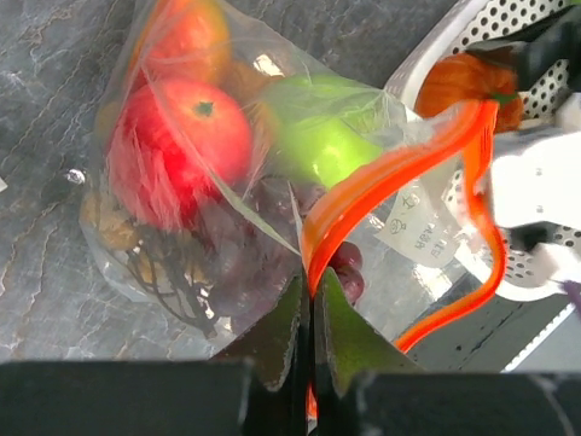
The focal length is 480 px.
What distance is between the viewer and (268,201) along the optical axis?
0.788ft

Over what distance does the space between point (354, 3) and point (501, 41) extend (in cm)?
11.5

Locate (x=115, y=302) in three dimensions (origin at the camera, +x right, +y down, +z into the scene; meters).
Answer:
(-0.133, 0.064, 0.369)

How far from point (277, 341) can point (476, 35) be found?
38.2 cm

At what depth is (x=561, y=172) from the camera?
0.692ft

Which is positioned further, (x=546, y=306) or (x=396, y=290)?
(x=546, y=306)

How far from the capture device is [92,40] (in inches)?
12.47

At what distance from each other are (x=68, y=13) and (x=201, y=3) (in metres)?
0.09

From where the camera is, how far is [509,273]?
1.283ft

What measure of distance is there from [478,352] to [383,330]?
121 millimetres

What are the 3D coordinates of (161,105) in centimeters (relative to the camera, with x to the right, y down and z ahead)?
(-6.5, -5.7, 24.3)

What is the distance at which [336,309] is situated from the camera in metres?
0.11

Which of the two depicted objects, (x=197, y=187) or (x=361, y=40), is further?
(x=361, y=40)

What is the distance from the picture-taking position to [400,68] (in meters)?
0.36

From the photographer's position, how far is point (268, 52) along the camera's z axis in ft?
1.07

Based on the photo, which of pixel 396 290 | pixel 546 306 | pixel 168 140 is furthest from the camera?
pixel 546 306

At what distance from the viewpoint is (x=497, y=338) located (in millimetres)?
491

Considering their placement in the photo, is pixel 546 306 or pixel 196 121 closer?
pixel 196 121

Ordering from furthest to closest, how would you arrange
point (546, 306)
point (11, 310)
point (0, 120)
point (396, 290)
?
point (546, 306) > point (396, 290) > point (11, 310) > point (0, 120)

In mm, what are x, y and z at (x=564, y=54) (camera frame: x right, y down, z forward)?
(160, -95, 264)

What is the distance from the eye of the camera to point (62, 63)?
12.43 inches

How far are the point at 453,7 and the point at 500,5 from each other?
0.07 meters

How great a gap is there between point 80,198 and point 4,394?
33.4 cm
